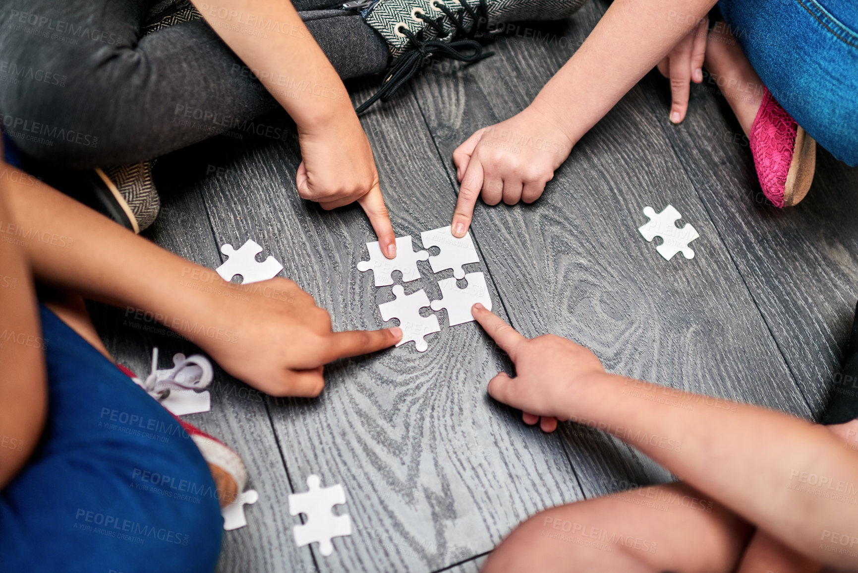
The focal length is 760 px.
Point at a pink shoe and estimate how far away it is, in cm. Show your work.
Position in the image: (781, 154)
Edge pixels: (765, 89), (794, 204)
Apparent size = √((794 − 765)² + (204 − 89)²) = 119 px
Physical size ≈ 10.0 cm
Depth = focal length × physical size ÷ apparent size = 760 × 10.0 ÷ 119 = 63.9 cm
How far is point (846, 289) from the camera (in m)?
0.65
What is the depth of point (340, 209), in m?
0.62
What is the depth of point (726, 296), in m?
0.64
